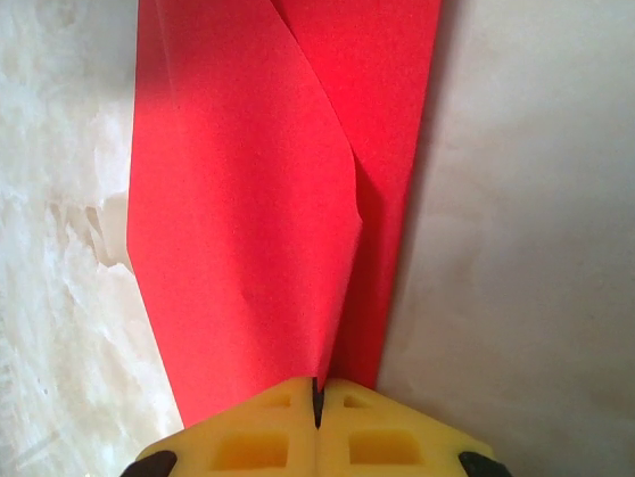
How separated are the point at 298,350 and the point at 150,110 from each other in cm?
7.9

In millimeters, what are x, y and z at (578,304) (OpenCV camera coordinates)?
(37, 9, 62)

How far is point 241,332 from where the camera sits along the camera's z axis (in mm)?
107

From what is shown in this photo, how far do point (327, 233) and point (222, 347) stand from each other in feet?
0.16

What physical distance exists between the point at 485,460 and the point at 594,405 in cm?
1.7

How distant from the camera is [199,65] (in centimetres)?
10.3

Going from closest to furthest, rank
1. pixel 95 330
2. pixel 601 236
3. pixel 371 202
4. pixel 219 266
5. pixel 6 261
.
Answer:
pixel 601 236 → pixel 371 202 → pixel 219 266 → pixel 95 330 → pixel 6 261

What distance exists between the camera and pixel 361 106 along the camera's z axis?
79 millimetres

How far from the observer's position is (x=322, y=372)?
0.292 ft

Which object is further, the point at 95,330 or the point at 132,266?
the point at 95,330

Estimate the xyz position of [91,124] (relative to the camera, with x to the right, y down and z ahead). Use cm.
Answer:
(-7.8, -3.9, 15.4)

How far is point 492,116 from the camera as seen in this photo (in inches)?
2.62

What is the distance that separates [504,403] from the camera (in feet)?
0.23

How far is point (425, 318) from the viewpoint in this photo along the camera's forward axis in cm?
7.9

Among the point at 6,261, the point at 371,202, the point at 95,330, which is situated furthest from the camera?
the point at 6,261

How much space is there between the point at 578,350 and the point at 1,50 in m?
0.26

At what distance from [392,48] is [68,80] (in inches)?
5.44

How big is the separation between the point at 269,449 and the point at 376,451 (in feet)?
0.06

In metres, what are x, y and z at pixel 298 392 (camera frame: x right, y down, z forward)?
(-0.003, 0.029, 0.084)

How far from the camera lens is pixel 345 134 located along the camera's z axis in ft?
0.27

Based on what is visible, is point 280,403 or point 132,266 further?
point 132,266

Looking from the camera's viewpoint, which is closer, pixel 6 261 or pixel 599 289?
pixel 599 289

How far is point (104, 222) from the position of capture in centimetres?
15.7
